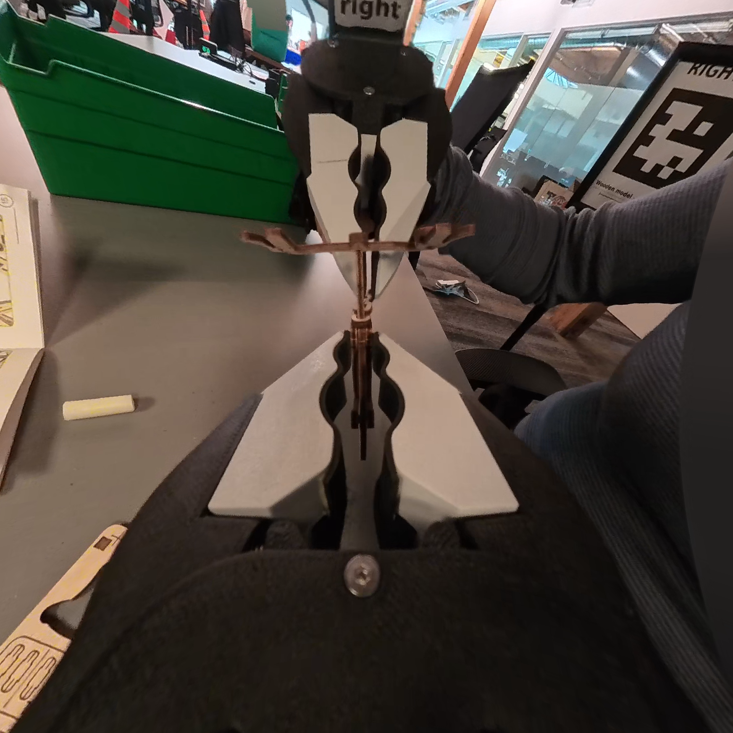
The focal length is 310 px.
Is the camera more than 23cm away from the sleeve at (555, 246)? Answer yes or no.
Yes

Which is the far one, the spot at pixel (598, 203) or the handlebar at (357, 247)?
The spot at pixel (598, 203)

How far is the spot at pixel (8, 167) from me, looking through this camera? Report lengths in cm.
28.5cm

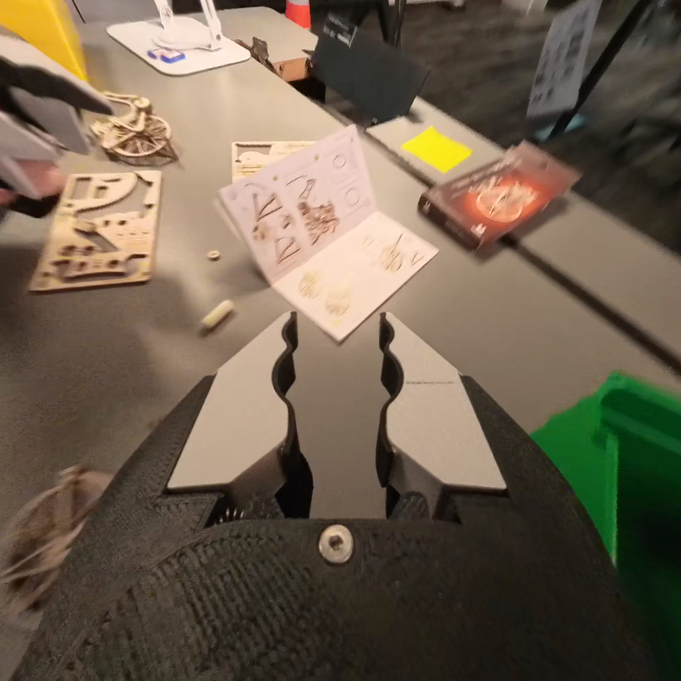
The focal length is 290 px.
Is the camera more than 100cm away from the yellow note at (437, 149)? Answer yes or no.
No

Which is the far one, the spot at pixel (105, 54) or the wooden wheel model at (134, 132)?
The spot at pixel (105, 54)

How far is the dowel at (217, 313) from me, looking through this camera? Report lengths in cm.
24.7cm

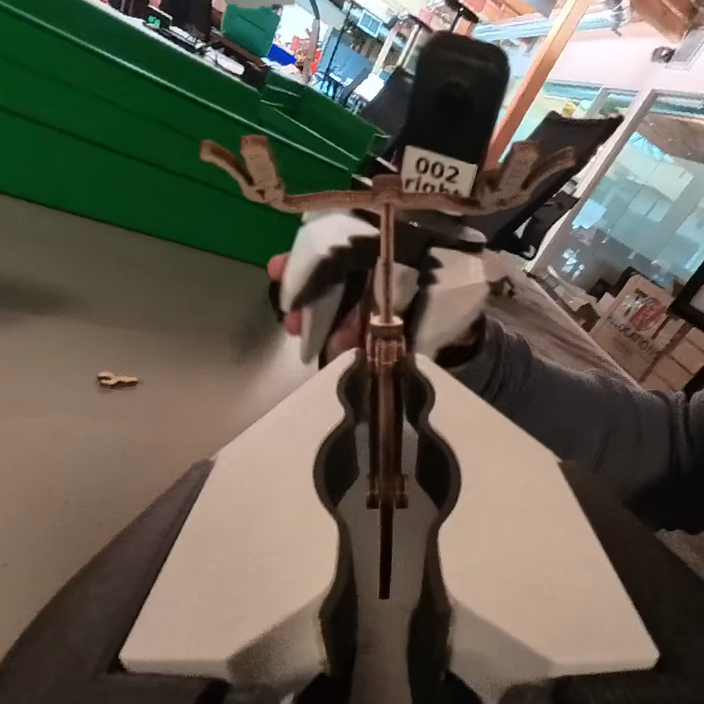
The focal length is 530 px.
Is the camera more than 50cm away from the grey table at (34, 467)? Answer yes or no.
No

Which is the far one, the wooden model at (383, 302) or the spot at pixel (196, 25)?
The spot at pixel (196, 25)

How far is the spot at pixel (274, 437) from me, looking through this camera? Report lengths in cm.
10.2cm

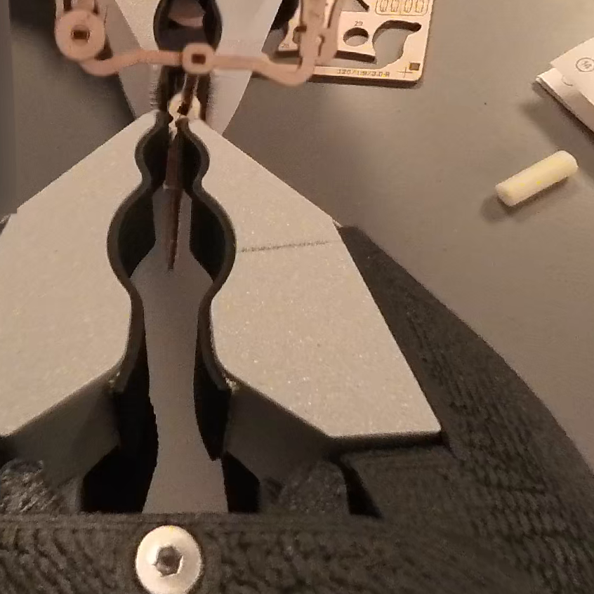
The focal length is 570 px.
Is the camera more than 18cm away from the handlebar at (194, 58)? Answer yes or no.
No

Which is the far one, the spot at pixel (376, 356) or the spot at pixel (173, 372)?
The spot at pixel (173, 372)

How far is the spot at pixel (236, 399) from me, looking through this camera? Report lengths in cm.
7.4cm

